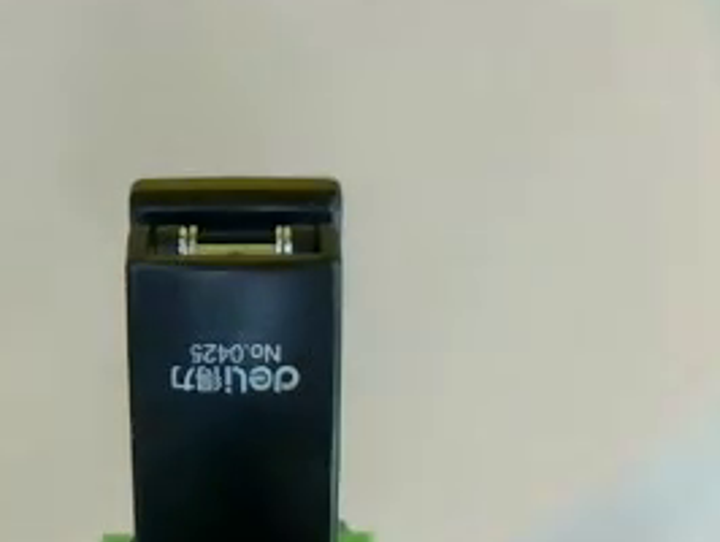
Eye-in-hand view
From the lens, the stapler at (234,432) is about 11.3 cm away.
Of the surface at (188,313) and the surface at (82,369), the one in front from the camera's view is the surface at (188,313).
The distance between the lens and the surface at (66,258) is 48.2 cm.
The camera sees the surface at (404,210) at a depth of 52.3 cm.
From the viewpoint of this photo, the surface at (58,386) is 49.8 cm away.
Relative to the camera, the surface at (607,88) sits at a depth of 53.6 cm.
From where the picture was taken, the surface at (288,101) is about 49.1 cm away.
